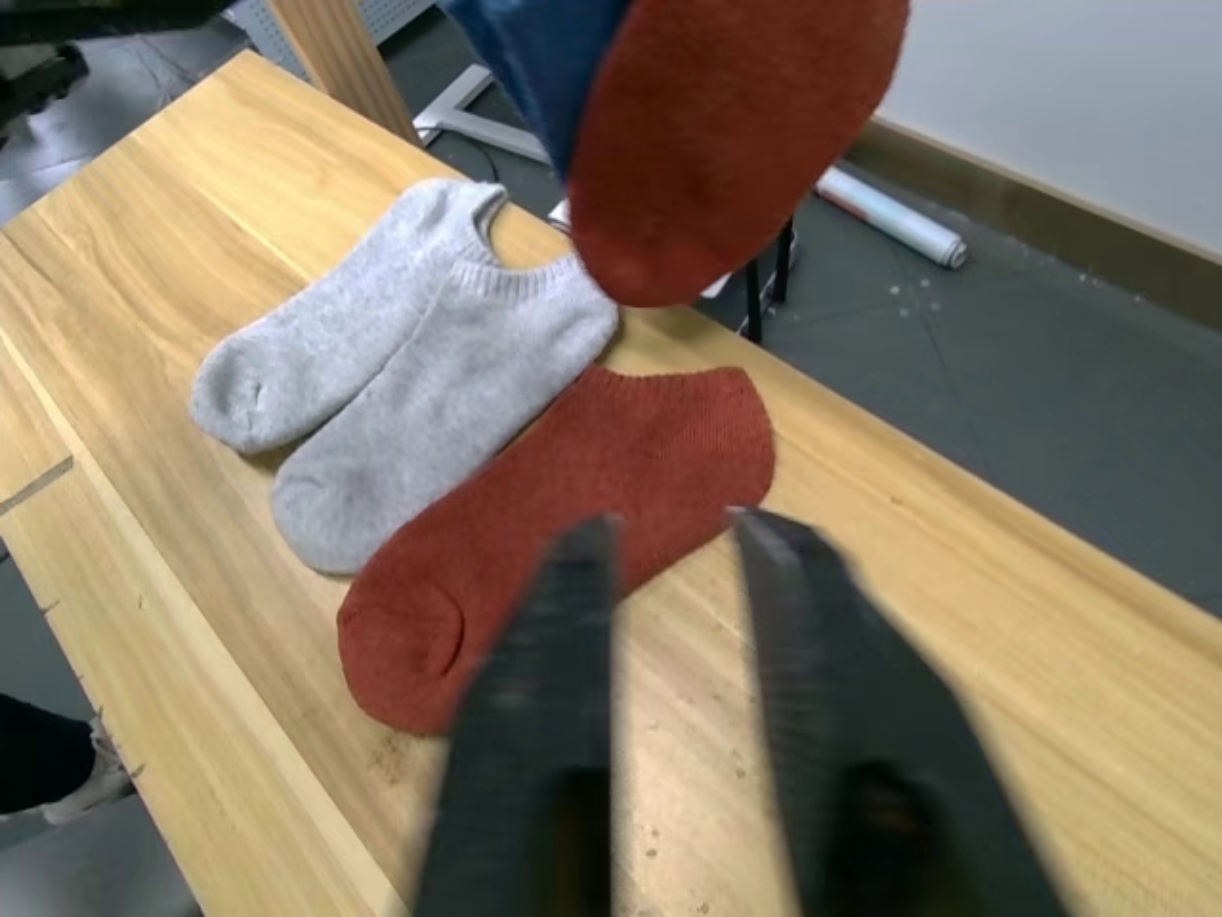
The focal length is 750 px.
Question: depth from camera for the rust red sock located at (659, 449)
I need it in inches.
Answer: ~12.3 in

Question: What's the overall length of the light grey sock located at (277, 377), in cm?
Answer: ~19.1 cm

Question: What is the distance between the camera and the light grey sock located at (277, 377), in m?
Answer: ~0.353 m

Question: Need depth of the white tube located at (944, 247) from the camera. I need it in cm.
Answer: ~106.4 cm

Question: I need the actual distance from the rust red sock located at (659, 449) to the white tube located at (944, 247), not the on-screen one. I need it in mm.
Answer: ~928 mm

